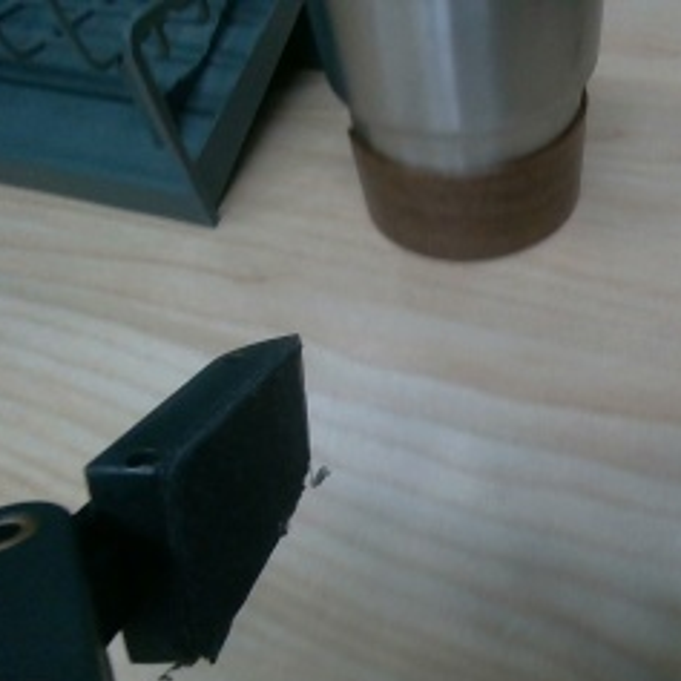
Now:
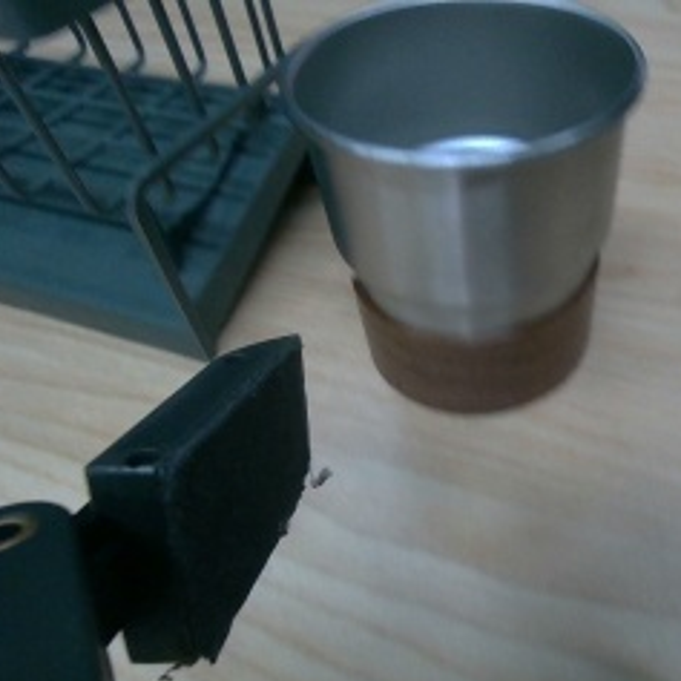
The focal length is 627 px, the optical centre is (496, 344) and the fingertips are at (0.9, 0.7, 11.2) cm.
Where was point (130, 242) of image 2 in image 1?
[127, 113]
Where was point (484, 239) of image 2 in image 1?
[472, 52]
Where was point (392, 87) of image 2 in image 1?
out of view
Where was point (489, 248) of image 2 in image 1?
[478, 62]
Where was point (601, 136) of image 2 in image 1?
out of view
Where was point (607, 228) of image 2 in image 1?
[594, 58]
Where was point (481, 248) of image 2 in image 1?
[470, 63]
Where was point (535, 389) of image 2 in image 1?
[529, 236]
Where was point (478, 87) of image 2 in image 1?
out of view
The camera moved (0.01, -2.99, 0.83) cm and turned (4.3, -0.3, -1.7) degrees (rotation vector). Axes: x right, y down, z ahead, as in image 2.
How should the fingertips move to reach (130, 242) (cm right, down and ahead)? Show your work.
Same point in image 1: (127, 113)
Lens distortion: small
With the camera's turn undone = (127, 113) rotated by (-4.3, 0.3, 1.7) degrees = (147, 155)
Parallax in y = 155 − 242 = -87 px
Pixels from centre = 155 − 344 = -189 px
Depth = (focal length × move down − pixels from centre × move ahead) ÷ parallax = (627 × (-2.99) − (-189) × 0.83) ÷ (-87) = (-1874.73 − (-156.87)) ÷ (-87) = -1717.86 ÷ (-87) = 19.7 cm
Right of the camera = (x − centre x) × depth ÷ focal length = (130 − 496) × 19.7 ÷ 627 = -11.5 cm
Down from the camera = (y − centre y) × depth ÷ focal length = (242 − 344) × 19.7 ÷ 627 = -3.2 cm
Offset = (right, down, depth) − fingertips = (-11.5, -3.2, 19.7) − (0.9, 0.7, 11.2) = (-12.4, -3.9, 8.5) cm
Between the fingers? no
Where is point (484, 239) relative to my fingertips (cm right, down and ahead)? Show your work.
Same point in image 1: (472, 52)
Lens distortion: small
With the camera's turn undone = (472, 52) rotated by (-4.3, 0.3, 1.7) degrees = (484, 107)
Parallax in y = 107 − 239 = -132 px
Pixels from centre = 107 − 344 = -237 px
Depth = (focal length × move down − pixels from centre × move ahead) ÷ parallax = (627 × (-2.99) − (-237) × 0.83) ÷ (-132) = (-1874.73 − (-196.71)) ÷ (-132) = -1678.02 ÷ (-132) = 12.7 cm
Right of the camera = (x − centre x) × depth ÷ focal length = (484 − 496) × 12.7 ÷ 627 = -0.2 cm
Down from the camera = (y − centre y) × depth ÷ focal length = (239 − 344) × 12.7 ÷ 627 = -2.1 cm
Offset = (right, down, depth) − fingertips = (-0.2, -2.1, 12.7) − (0.9, 0.7, 11.2) = (-1.1, -2.8, 1.5) cm
Between the fingers? no
